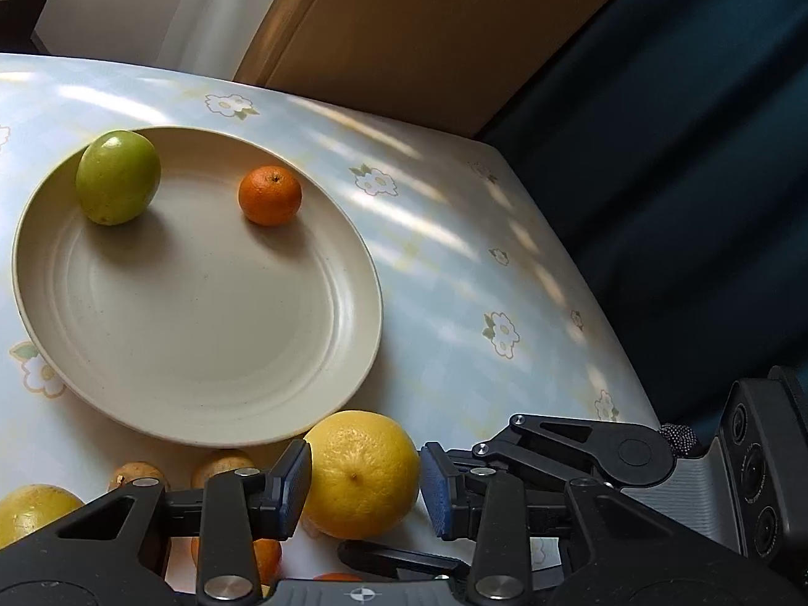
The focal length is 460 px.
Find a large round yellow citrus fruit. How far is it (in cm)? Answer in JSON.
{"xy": [360, 474], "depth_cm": 15.5}
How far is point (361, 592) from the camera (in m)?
0.060
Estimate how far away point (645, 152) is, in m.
0.474
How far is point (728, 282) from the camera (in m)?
0.436
